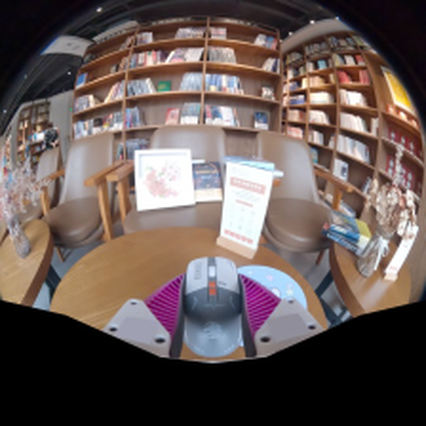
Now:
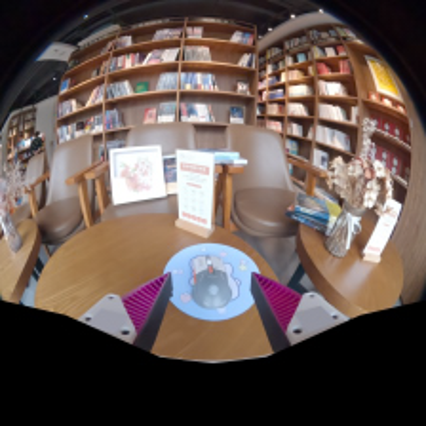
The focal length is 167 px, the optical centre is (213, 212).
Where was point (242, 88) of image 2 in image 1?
[267, 93]
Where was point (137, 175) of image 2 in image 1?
[164, 180]
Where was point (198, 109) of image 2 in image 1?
[223, 112]
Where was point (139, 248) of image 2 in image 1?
[178, 268]
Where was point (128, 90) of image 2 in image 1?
[149, 88]
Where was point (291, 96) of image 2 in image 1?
[313, 103]
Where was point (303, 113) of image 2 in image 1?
[324, 121]
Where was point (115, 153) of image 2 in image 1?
[140, 154]
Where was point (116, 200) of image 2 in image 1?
[140, 206]
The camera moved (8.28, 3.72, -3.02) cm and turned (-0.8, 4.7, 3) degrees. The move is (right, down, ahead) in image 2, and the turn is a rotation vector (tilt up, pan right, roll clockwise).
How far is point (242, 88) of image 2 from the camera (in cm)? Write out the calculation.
Same point in image 1: (267, 93)
Lens distortion: too large to triangulate
Depth ≈ 150.1 cm
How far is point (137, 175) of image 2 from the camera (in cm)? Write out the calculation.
Same point in image 1: (164, 180)
Lens distortion: too large to triangulate
Depth ≈ 77.5 cm
